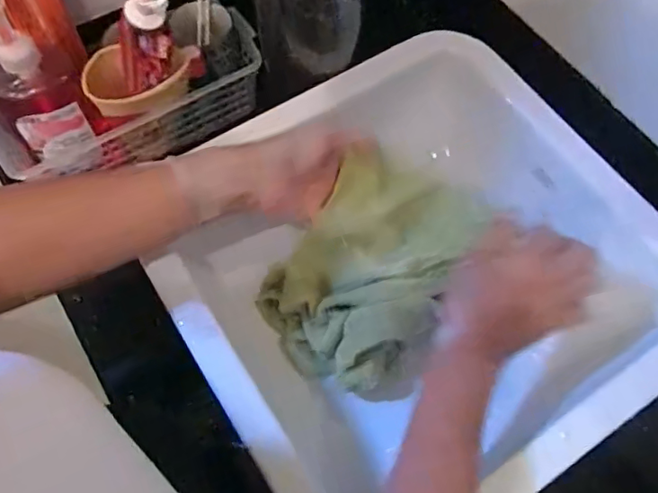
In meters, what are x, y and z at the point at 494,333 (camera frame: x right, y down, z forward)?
(0.135, 0.071, 0.435)

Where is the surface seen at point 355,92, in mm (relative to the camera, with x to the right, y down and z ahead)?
(26, -149, 532)

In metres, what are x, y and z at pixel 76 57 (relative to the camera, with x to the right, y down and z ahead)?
(-0.264, -0.197, 0.585)

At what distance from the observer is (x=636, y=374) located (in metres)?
0.411

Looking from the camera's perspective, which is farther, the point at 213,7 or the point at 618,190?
the point at 213,7

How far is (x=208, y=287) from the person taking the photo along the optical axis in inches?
20.54

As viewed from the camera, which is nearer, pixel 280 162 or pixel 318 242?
pixel 280 162

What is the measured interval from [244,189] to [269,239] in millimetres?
137

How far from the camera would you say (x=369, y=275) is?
493 mm

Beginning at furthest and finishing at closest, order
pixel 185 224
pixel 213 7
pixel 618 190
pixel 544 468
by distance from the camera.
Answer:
pixel 213 7 > pixel 618 190 > pixel 185 224 > pixel 544 468

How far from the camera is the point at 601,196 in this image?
50.1 cm

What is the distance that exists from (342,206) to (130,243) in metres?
0.186

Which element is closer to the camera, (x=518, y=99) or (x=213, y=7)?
(x=518, y=99)

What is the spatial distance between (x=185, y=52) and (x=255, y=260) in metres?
0.227

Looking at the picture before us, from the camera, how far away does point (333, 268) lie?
50.0 centimetres

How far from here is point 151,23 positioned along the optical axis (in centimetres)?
48.7

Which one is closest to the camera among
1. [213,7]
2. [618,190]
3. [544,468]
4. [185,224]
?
[544,468]

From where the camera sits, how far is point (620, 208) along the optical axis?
491 millimetres

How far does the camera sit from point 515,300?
15.37 inches

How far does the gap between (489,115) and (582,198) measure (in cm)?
12.0

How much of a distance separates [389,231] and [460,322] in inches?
4.96

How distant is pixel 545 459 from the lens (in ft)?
1.248

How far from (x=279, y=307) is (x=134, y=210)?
170 mm
